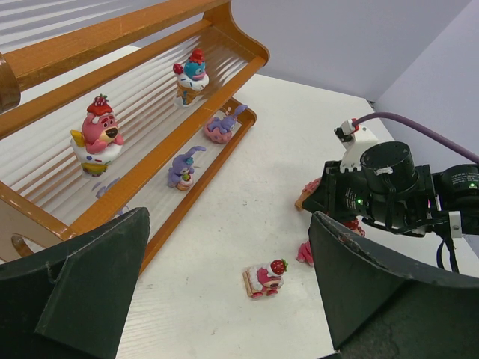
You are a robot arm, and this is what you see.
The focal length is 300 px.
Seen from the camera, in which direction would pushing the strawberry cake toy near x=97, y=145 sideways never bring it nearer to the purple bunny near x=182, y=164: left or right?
left
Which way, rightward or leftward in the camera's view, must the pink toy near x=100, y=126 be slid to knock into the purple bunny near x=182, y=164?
rightward
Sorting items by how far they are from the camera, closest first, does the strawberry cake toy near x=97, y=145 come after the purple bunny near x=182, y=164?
no
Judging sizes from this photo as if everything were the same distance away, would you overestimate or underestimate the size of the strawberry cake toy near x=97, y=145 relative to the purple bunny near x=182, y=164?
overestimate
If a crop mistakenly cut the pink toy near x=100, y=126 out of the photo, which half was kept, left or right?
right
